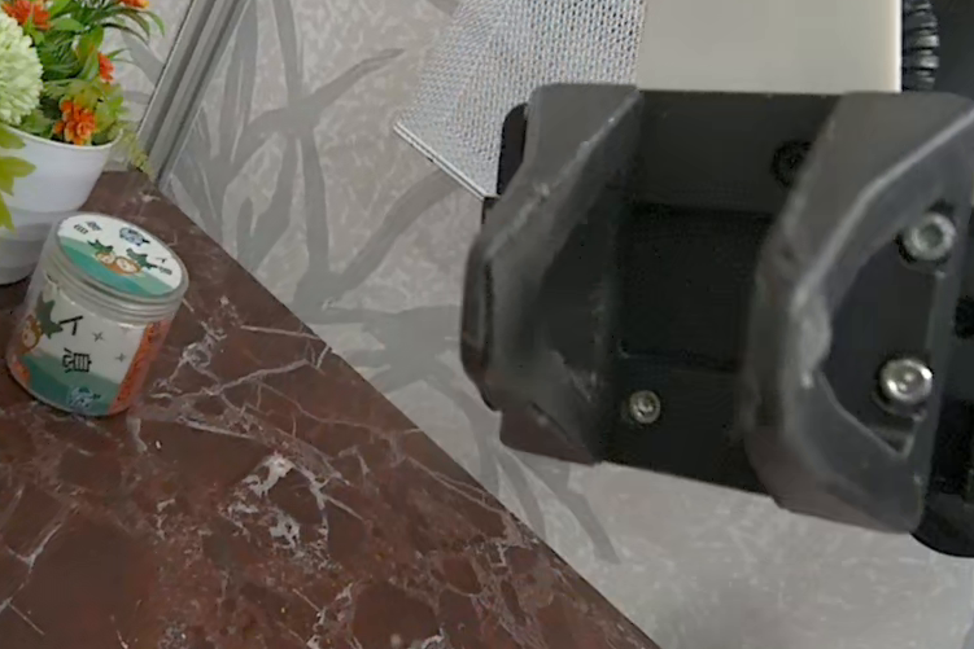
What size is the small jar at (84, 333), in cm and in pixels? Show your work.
True span ≈ 11.3 cm
Opposite edges: (53, 404), (134, 225)
Span in the image = √((134 - 53)² + (404 - 225)²) = 196 px
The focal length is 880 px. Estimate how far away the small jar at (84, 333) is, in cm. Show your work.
Depth = focal length × true span / span in the image = 880 × 11.3 / 196 = 50.7 cm
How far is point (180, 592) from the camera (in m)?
0.472
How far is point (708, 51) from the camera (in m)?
0.163
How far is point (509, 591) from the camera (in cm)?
63.8
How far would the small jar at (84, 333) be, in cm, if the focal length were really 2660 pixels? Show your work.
Depth = focal length × true span / span in the image = 2660 × 11.3 / 196 = 153.4 cm
